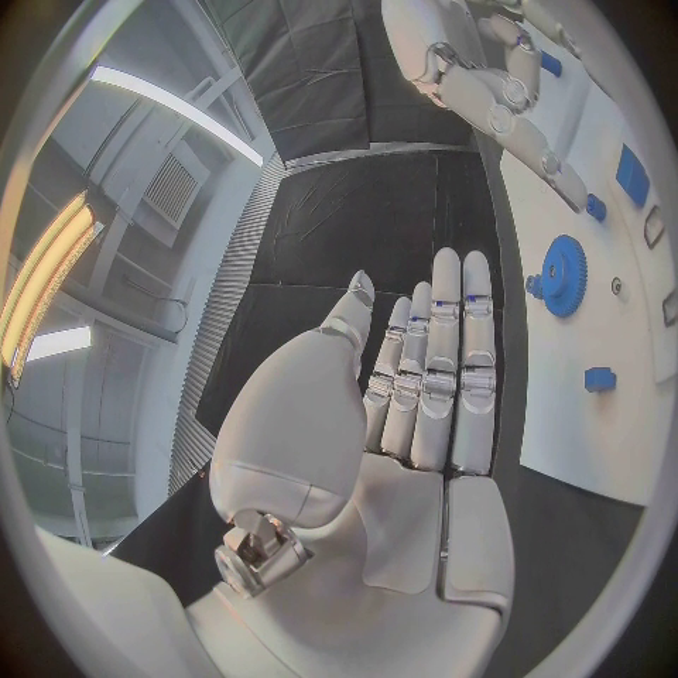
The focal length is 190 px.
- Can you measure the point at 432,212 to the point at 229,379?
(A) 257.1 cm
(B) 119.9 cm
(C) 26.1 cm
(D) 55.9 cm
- (B)
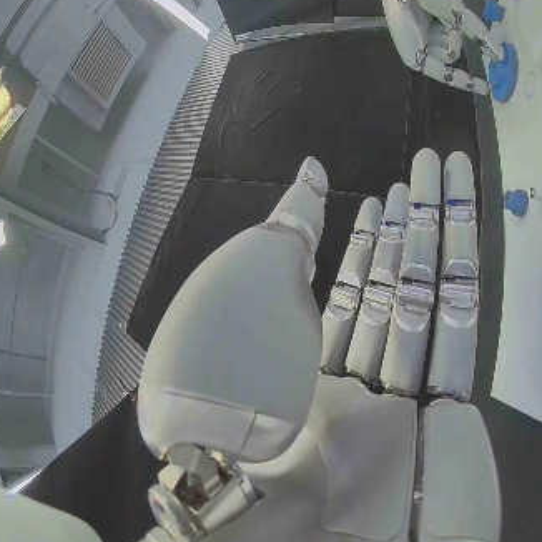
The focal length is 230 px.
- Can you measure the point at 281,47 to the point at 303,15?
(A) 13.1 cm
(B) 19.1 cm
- (B)
